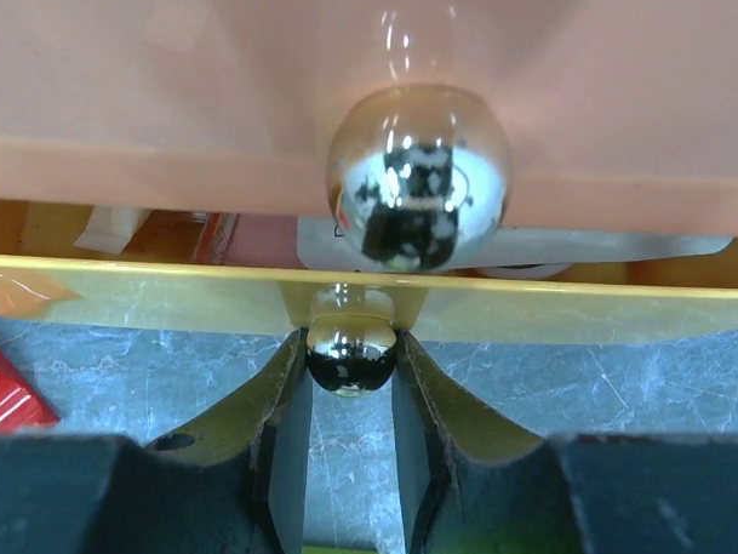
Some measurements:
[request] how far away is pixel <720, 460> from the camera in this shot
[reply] Maybe 33 mm.
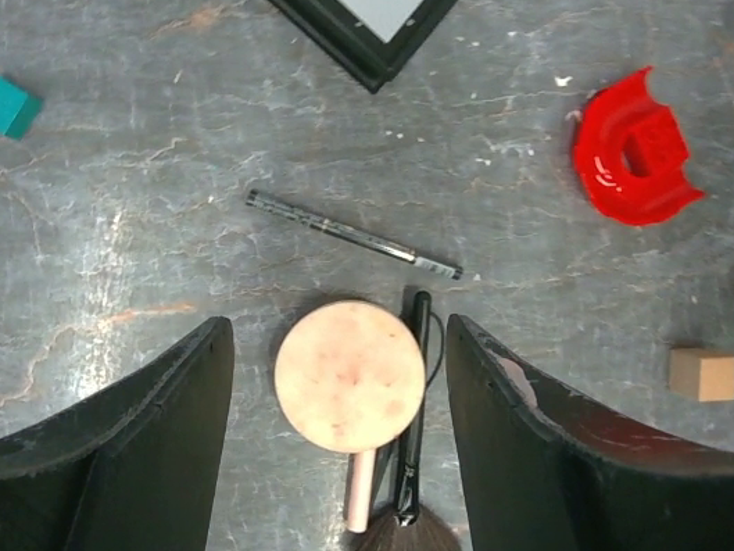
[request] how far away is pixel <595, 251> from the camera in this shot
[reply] Maybe 413 mm.
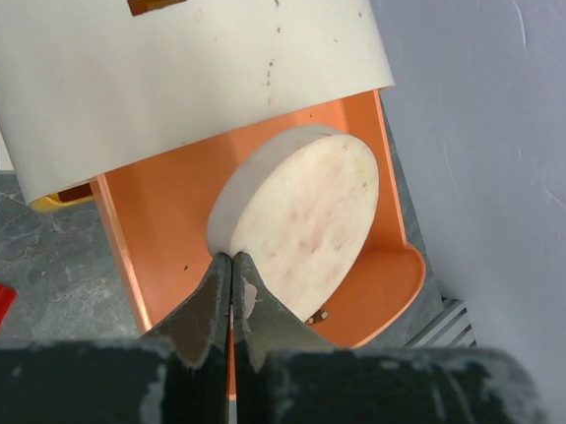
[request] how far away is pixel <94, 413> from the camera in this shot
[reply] Maybe 29 mm.
